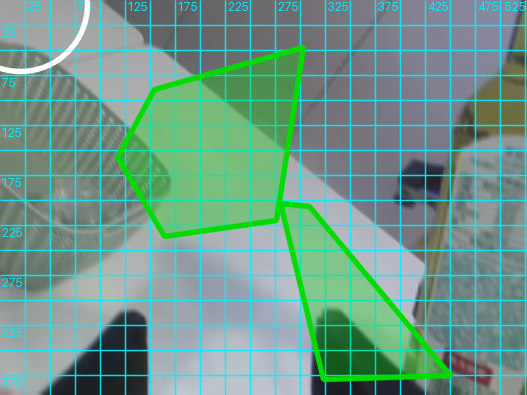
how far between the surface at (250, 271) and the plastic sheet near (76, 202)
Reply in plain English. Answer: Somewhere around 213 mm.
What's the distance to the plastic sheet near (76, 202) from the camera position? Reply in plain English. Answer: Close to 485 mm.
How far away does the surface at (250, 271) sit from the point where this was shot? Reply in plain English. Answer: Somewhere near 619 mm.
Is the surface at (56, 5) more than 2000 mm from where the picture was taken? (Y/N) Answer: N
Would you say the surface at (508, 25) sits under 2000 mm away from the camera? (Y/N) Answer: Y
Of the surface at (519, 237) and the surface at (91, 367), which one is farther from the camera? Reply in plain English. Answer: The surface at (519, 237) is the more distant one.
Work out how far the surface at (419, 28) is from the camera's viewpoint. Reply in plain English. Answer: Roughly 1250 mm from the viewpoint.
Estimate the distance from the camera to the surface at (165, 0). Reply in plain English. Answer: Depth: 1404 mm.
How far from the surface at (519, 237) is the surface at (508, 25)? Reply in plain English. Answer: Around 1133 mm.
